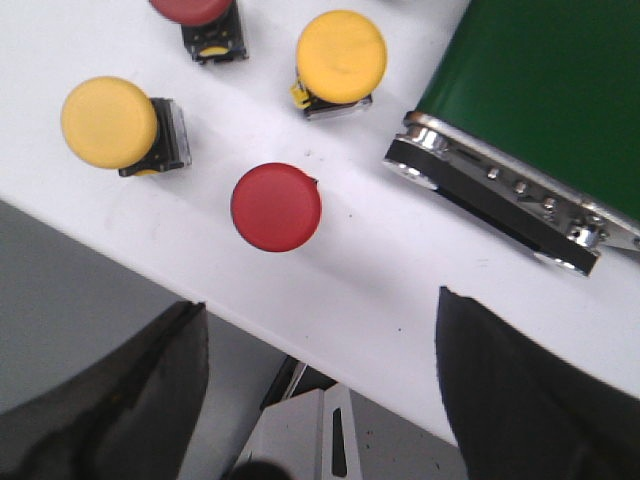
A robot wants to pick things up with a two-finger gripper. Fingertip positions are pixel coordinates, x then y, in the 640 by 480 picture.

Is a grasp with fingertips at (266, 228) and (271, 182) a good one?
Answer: No

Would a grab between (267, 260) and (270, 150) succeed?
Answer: Yes

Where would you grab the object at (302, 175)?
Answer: [[256, 146], [303, 264]]

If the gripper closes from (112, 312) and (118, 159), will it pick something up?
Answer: No

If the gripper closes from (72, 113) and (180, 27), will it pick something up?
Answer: No

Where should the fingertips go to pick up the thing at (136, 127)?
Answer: [[111, 192], [155, 71]]

